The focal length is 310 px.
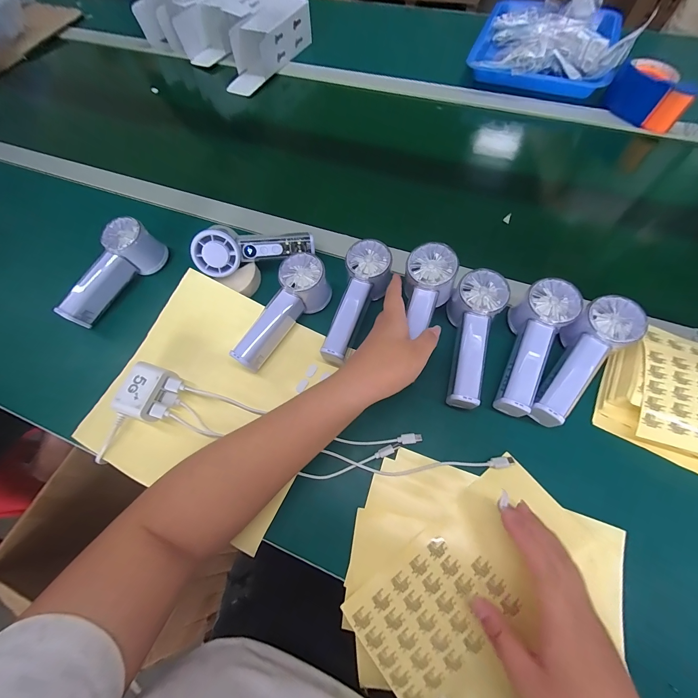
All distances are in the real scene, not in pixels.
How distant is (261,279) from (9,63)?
0.97m

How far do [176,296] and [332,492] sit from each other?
1.006 ft

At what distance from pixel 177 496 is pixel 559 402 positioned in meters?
0.36

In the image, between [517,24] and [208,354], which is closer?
[208,354]

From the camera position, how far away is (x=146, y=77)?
1.12 m

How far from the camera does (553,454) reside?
0.34 metres

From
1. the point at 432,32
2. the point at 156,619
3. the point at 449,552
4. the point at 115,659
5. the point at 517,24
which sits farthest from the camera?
the point at 432,32

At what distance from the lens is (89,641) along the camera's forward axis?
0.18 meters

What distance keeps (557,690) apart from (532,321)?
0.30m

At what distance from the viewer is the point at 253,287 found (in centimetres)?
41.8

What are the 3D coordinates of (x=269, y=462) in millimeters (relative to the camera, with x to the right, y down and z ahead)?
(-72, 102, 276)

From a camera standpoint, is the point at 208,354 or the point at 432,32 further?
the point at 432,32

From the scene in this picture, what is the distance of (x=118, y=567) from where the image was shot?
0.736 feet

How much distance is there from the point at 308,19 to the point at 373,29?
0.570ft

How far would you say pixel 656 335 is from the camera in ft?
1.12

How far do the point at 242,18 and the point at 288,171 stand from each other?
586 mm

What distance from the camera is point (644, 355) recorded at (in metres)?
0.33

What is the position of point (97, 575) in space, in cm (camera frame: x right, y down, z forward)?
(-17.8, 16.1, 21.8)

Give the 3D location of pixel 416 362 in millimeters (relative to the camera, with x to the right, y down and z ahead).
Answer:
(61, 12, 277)

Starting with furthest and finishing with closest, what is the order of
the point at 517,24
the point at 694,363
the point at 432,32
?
the point at 432,32
the point at 517,24
the point at 694,363

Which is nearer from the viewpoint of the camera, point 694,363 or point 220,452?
point 220,452

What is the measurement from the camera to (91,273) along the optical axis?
0.40 meters

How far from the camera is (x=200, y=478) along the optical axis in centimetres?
25.9
